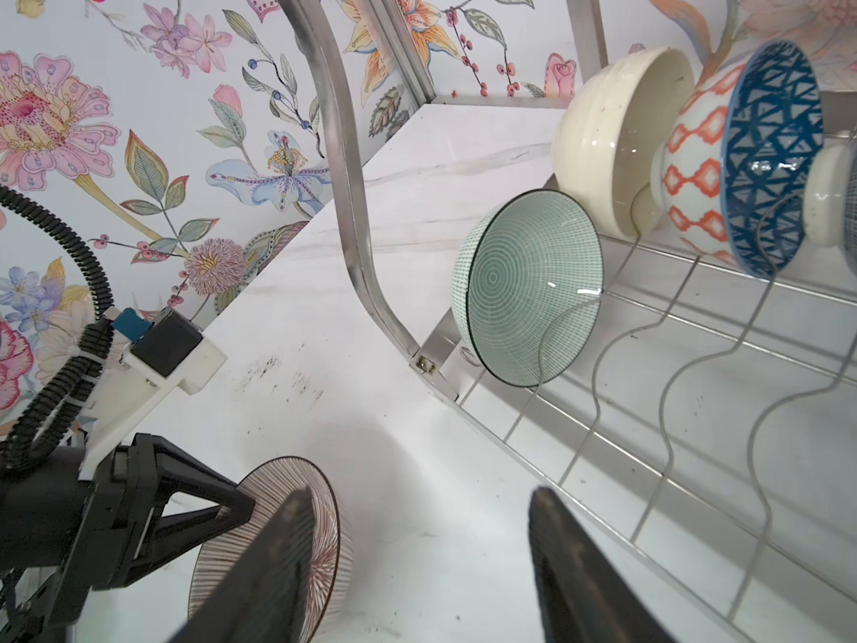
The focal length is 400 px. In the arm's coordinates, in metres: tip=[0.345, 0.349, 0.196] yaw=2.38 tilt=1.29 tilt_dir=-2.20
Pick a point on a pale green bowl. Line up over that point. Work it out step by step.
Pale green bowl: at (528, 262)
Spot straight below the gripper: (564, 621)
Offset right in the picture ≈ 0.038 m (measured in the arm's xy plane; from this camera angle, the point appears left of the landing spot)
Offset up in the picture ≈ 0.165 m
Picture right, in the arm's axes = (cos(yaw), sin(yaw)) = (cos(2.38), sin(2.38)) = (-0.724, 0.690)
Picture up, in the arm's axes = (-sin(yaw), cos(yaw)) = (-0.690, -0.724)
Move = offset right × picture right + offset up × picture up = 0.038 × (-0.724, 0.690) + 0.165 × (-0.690, -0.724) = (-0.141, -0.093) m
New position = tip + move = (0.345, 0.349) + (-0.141, -0.093) = (0.204, 0.256) m
Distance to move = √((-0.141)² + (-0.093)²) = 0.169 m
Lined up already (within 0.02 m)? 0.169 ≥ 0.02, so no
